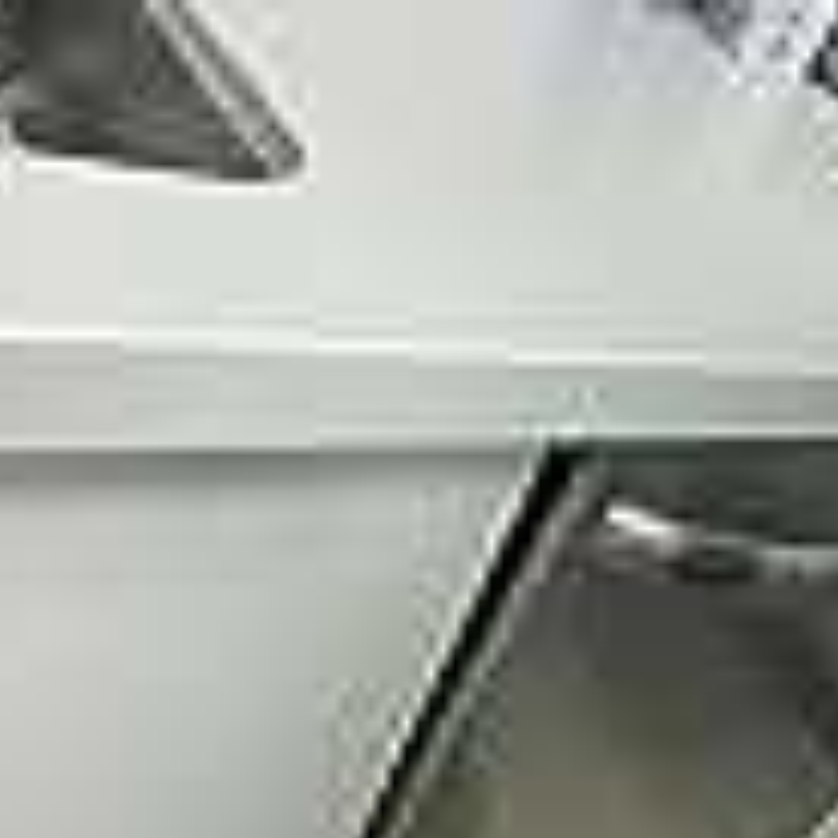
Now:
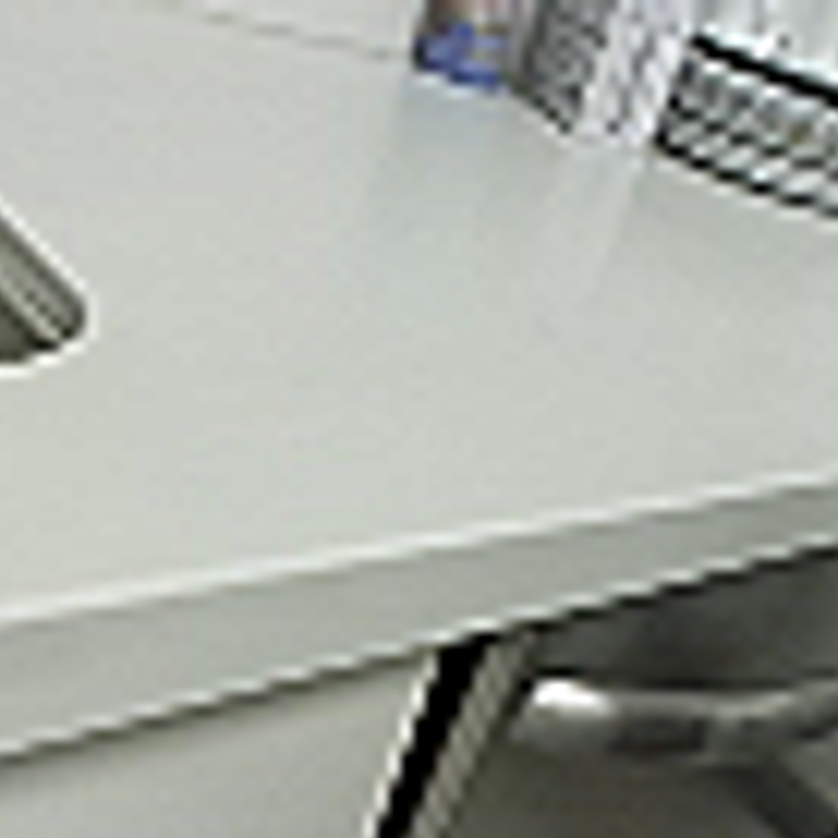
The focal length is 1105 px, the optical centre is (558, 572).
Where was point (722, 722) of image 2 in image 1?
[772, 567]
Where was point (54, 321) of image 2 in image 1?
[276, 158]
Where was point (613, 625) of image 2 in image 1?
[684, 471]
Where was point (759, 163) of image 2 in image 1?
out of view
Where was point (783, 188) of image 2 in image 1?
out of view
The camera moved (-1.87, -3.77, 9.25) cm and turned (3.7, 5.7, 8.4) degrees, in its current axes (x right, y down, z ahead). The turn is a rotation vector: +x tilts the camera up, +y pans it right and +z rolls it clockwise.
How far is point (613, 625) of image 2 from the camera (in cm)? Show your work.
In image 1: (684, 471)
Lens distortion: small
Corrected for the turn = (684, 471) rotated by (-3.7, -5.7, -8.4) degrees = (563, 534)
Disparity in y = 534 - 625 = -91 px
Pixels from centre = 534 - 572 = -38 px
Depth = (focal length * move down - pixels from centre * move ahead) / disparity = (1105 * (-3.77) - (-38) * 9.25) / (-91) = (-4165.85 - (-351.5)) / (-91) = -3814.35 / (-91) = 41.9 cm
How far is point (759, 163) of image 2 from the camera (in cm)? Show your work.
In image 1: out of view, so can't triangulate
Estimated depth: about 96.4 cm
